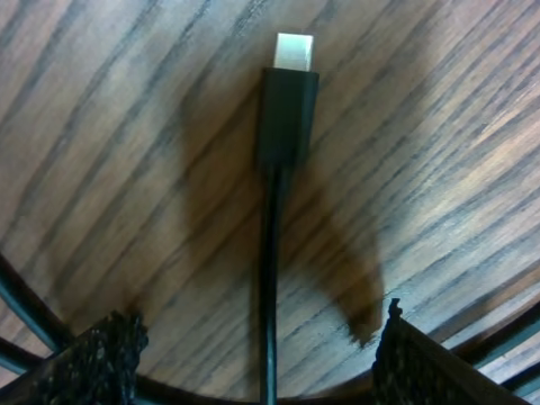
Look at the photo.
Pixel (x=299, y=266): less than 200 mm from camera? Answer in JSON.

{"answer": true}

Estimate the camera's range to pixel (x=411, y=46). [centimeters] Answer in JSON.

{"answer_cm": 8.3}

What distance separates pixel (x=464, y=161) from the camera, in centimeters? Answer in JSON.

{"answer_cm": 9.2}

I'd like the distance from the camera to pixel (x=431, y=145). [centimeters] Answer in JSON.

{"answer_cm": 9.1}

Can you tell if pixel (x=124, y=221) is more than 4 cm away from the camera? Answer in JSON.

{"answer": true}

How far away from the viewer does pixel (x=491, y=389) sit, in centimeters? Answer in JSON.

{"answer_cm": 6.0}

